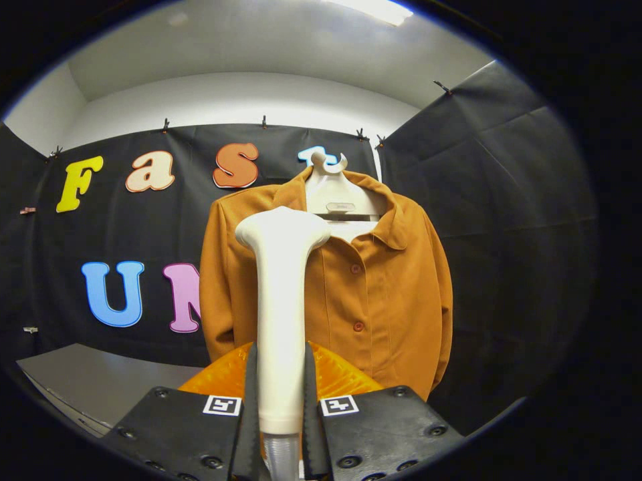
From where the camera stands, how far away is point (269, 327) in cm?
11.6

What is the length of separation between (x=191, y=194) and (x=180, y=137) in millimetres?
372

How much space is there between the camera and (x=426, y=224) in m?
0.405

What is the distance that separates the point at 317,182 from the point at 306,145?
0.804m

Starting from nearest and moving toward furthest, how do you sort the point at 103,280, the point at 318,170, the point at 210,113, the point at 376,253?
1. the point at 376,253
2. the point at 318,170
3. the point at 103,280
4. the point at 210,113

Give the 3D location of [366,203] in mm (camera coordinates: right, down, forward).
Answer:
(82, -74, 376)

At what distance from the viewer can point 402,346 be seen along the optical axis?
311 millimetres

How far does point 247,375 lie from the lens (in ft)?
0.266

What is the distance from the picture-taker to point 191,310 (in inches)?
26.91

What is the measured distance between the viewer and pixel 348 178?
0.401 m

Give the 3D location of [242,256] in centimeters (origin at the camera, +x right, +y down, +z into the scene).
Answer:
(-10.7, 2.5, 28.4)

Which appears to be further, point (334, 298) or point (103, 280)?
point (103, 280)

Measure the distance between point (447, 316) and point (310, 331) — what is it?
0.281 meters

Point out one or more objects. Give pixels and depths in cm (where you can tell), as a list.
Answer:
- orange jacket [372,287]: 32.5 cm
- white garment steamer [281,287]
- white hanger [336,194]

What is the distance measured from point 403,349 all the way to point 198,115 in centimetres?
135.1

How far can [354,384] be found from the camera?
3.12 inches

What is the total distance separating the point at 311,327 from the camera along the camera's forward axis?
28.1cm

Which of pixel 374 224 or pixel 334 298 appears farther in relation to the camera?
pixel 374 224
